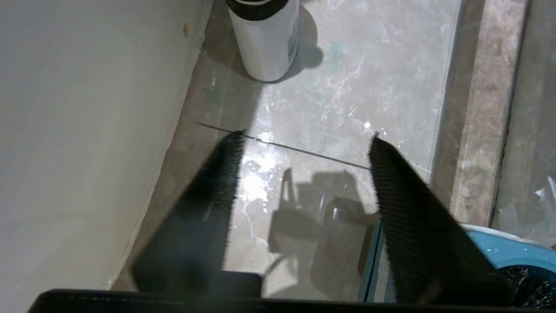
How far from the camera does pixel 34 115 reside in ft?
0.545

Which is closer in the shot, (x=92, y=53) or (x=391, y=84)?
(x=92, y=53)

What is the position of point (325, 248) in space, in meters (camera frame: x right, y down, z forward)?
(0.055, 0.107, 0.325)

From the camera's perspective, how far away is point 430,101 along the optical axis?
345mm

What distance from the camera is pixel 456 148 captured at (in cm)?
30.4

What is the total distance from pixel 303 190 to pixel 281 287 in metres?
0.113

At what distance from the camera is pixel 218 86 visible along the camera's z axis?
0.356m

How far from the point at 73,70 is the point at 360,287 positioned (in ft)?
1.105

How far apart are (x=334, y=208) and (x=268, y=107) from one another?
0.484 feet

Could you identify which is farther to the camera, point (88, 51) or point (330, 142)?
point (330, 142)

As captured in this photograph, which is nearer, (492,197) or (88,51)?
(88,51)

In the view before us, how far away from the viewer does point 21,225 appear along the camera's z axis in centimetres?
17.6

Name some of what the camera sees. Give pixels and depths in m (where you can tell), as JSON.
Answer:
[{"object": "blue-topped holder", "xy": [499, 250], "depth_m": 0.149}, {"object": "black band", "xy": [258, 11]}]

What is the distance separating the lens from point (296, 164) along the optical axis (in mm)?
339

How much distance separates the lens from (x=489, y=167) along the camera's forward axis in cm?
29.3

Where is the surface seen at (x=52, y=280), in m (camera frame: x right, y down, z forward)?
(-0.178, 0.098, 0.218)

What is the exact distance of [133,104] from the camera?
0.256 m

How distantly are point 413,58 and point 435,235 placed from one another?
0.341 metres
